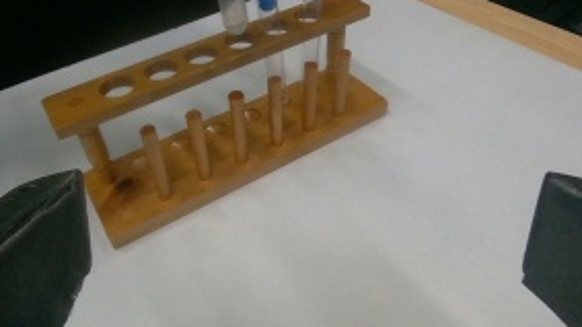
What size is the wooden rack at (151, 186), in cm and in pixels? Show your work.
Physical span ≈ 19.7 cm
Edge pixels: (91, 168), (347, 49)
Span in the image = √((347 − 91)² + (168 − 49)²) = 282 px
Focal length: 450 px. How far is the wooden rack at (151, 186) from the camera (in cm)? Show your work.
Depth = focal length × physical span ÷ span in the image = 450 × 19.7 ÷ 282 = 31.4 cm
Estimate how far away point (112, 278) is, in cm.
28.0
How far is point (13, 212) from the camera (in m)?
0.070
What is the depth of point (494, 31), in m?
0.497
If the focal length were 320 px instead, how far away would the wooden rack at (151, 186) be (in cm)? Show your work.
Depth = focal length × physical span ÷ span in the image = 320 × 19.7 ÷ 282 = 22.4 cm
